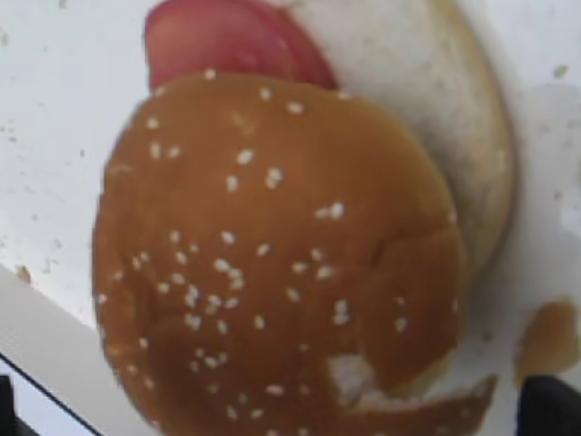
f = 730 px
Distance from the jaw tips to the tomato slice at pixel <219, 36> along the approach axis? ~6 centimetres.
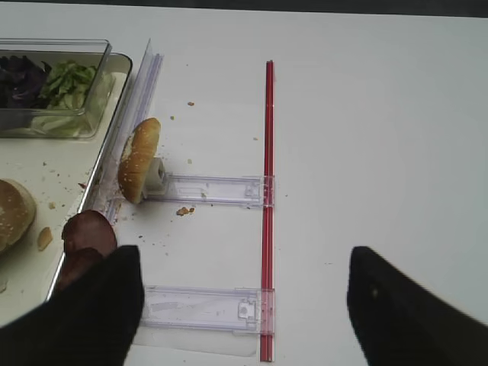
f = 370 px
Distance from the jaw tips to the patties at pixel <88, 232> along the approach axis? ~19 centimetres.
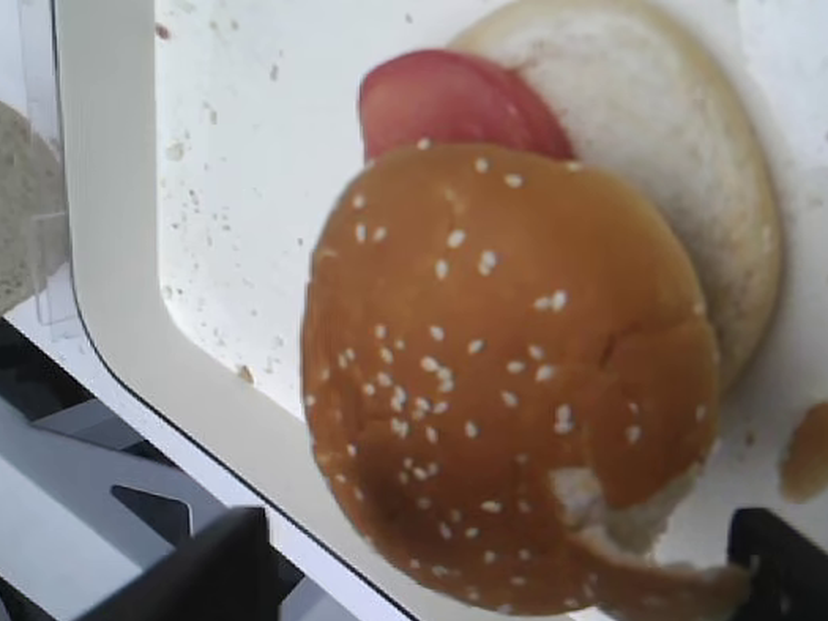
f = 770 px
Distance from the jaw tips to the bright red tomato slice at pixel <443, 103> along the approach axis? ~5 centimetres.
